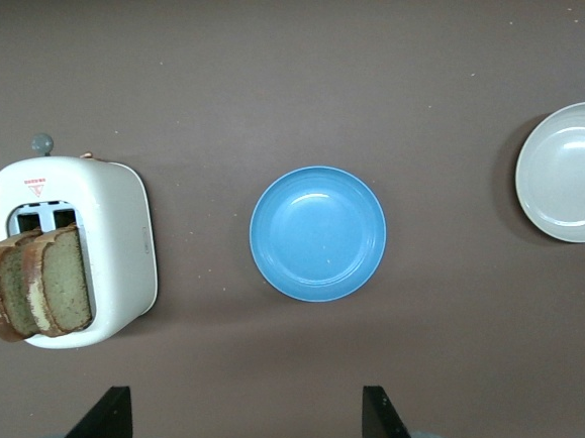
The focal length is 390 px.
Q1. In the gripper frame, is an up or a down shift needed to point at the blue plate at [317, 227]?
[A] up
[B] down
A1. [A] up

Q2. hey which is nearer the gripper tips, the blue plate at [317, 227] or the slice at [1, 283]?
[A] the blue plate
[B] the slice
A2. [B] the slice

